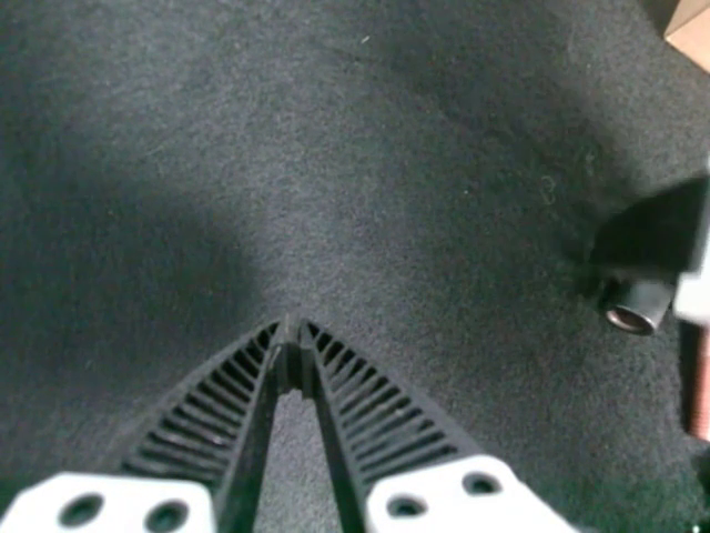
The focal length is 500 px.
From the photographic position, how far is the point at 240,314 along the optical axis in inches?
5.78

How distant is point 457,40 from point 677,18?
8.9 centimetres

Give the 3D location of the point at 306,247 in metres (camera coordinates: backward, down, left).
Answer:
(-0.153, -0.004, 0.011)

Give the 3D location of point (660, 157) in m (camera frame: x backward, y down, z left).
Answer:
(-0.182, -0.037, -0.114)

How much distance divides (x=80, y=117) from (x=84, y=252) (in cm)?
4.1

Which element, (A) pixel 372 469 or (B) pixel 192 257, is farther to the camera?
(B) pixel 192 257

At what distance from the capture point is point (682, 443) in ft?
0.537

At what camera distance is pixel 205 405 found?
0.307 feet

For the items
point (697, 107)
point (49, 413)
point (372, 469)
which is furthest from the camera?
point (697, 107)

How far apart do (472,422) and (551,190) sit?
0.081 metres

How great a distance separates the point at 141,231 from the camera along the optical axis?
146mm

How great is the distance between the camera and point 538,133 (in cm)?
17.4

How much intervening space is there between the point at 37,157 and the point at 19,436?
0.077 m

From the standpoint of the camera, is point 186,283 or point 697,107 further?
point 697,107

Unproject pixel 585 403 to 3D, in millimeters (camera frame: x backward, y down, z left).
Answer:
(-160, 46, -76)

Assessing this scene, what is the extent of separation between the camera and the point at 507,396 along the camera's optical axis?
0.156m

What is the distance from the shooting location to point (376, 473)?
82mm

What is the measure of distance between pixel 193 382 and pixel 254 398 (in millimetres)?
12

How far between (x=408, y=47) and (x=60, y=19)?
0.110 metres

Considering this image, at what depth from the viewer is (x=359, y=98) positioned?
0.540ft

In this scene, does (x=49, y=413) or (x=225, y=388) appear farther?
(x=49, y=413)

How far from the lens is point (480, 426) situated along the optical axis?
0.153m

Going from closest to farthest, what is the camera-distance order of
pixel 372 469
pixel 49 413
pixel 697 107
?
pixel 372 469 → pixel 49 413 → pixel 697 107
